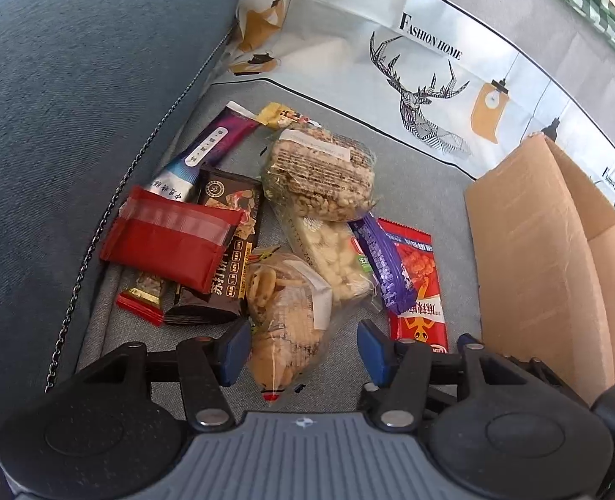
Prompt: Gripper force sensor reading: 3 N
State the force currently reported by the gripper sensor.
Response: 3 N

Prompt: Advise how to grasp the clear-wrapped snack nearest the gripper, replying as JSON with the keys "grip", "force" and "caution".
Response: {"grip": "close the fingers on both sides of the packet", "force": "gentle", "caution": "the contents may crumble and the wrapper may slip, so avoid squeezing hard"}

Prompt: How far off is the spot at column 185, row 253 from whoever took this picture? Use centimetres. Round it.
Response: 18 cm

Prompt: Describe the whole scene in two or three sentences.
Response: A pile of wrapped snacks in clear, red, purple and brown packaging lies on a grey fabric surface. An open cardboard box stands on the right, and a pale printed fabric with a deer design is at the top. The black gripper reaches in from the bottom of the view.

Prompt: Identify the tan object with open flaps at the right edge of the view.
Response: It is an open cardboard box.

